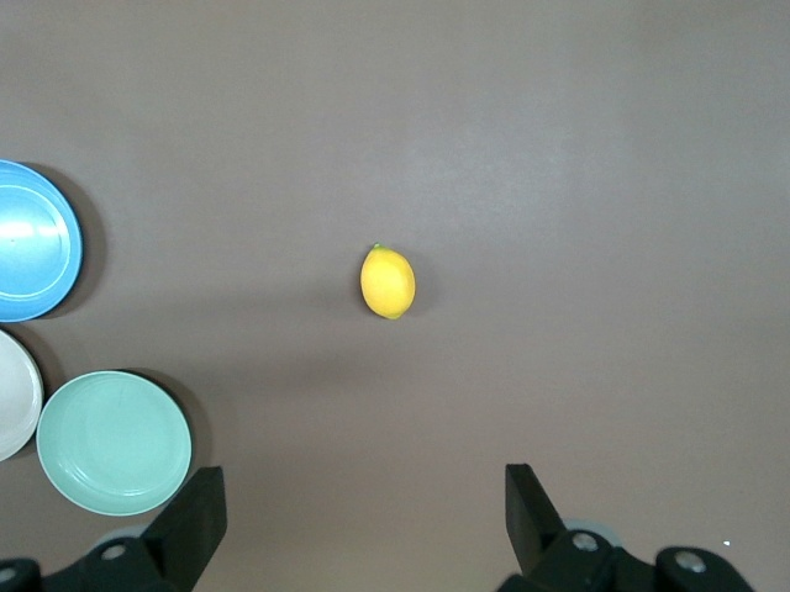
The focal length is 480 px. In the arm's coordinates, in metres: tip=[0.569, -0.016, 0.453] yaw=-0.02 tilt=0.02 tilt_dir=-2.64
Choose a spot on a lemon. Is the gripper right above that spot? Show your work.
Lemon: pixel (389, 283)
Spot straight below the gripper: (391, 305)
Offset right in the image ≈ -0.002 m
Offset up in the image ≈ 0.027 m
Image right, in the arm's axes = (cos(yaw), sin(yaw)) = (cos(-0.02), sin(-0.02)) = (1.000, -0.020)
Image up, in the arm's axes = (-sin(yaw), cos(yaw)) = (0.020, 1.000)
Move = offset right × image right + offset up × image up = -0.002 × (1.000, -0.020) + 0.027 × (0.020, 1.000) = (-0.001, 0.027) m
New position = tip + move = (0.569, -0.016) + (-0.001, 0.027) = (0.568, 0.011) m
Distance to move = √((-0.001)² + 0.027²) = 0.027 m
Lined up (within 0.02 m)? 0.027 ≥ 0.02, so no
